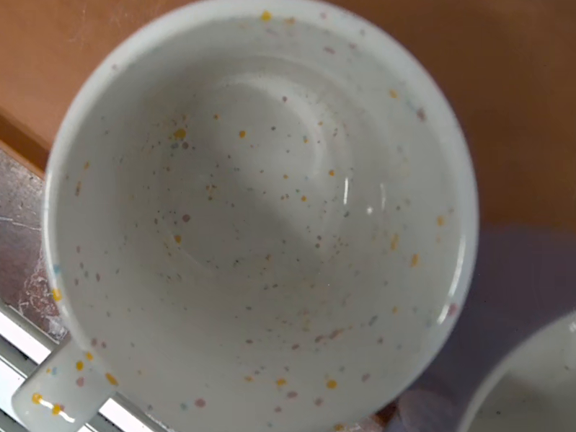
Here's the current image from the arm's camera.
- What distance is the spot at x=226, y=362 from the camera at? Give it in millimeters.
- Depth: 132 millimeters.
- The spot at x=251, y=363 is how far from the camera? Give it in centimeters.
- I'd estimate 13.4 centimeters.
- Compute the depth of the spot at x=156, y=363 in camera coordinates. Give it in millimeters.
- Approximately 117 millimeters.
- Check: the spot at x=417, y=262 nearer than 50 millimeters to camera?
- No
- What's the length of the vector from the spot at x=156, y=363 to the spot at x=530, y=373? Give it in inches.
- It comes to 6.1 inches.
